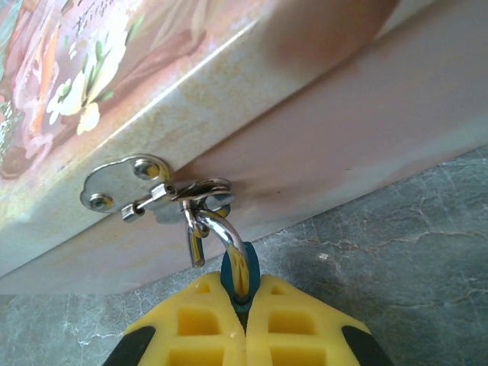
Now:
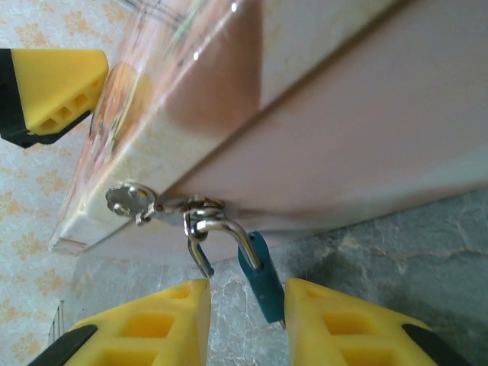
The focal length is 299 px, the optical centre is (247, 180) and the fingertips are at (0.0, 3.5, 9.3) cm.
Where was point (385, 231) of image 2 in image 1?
[353, 225]
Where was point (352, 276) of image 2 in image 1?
[326, 272]
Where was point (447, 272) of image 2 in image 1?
[418, 254]
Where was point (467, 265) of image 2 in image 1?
[433, 246]
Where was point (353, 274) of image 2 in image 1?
[326, 270]
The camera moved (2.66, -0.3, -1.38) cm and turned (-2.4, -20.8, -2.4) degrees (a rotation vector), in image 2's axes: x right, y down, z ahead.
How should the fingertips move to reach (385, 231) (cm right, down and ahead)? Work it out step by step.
Match in image 1: (353, 225)
Lens distortion: small
Corrected for the turn = (353, 225) rotated by (2.4, 20.8, 2.4) degrees = (497, 229)
Disparity in x = 497 - 385 = 112 px
Pixels from centre = 497 - 247 = 250 px
Depth = (focal length * move right - pixels from centre * move ahead) / disparity = (299 * 2.66 - 250 * (-1.38)) / 112 = (795.34 - (-345)) / 112 = 1140.34 / 112 = 10.2 cm
Right of the camera = (x - centre x) * depth / focal length = (385 - 247) * 10.2 / 299 = 4.7 cm
Down from the camera = (y - centre y) * depth / focal length = (231 - 180) * 10.2 / 299 = 1.7 cm
Offset = (right, down, depth) - fingertips = (4.7, 1.7, 10.2) - (0.0, 3.5, 9.3) = (4.7, -1.8, 0.9) cm
Would closing now pinch that exact spot? no
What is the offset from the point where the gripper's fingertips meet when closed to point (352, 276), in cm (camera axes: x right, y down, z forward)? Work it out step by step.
Match in image 1: (326, 272)
Lens distortion: small
Corrected for the turn = (326, 272) rotated by (2.4, 20.8, 2.4) degrees = (454, 280)
Disparity in x = 454 - 352 = 102 px
Pixels from centre = 454 - 247 = 207 px
Depth = (focal length * move right - pixels from centre * move ahead) / disparity = (299 * 2.66 - 207 * (-1.38)) / 102 = (795.34 - (-285.66)) / 102 = 1081 / 102 = 10.6 cm
Right of the camera = (x - centre x) * depth / focal length = (352 - 247) * 10.6 / 299 = 3.7 cm
Down from the camera = (y - centre y) * depth / focal length = (276 - 180) * 10.6 / 299 = 3.4 cm
Offset = (right, down, depth) - fingertips = (3.7, 3.4, 10.6) - (0.0, 3.5, 9.3) = (3.7, -0.1, 1.3) cm
Would closing now pinch that exact spot? maybe
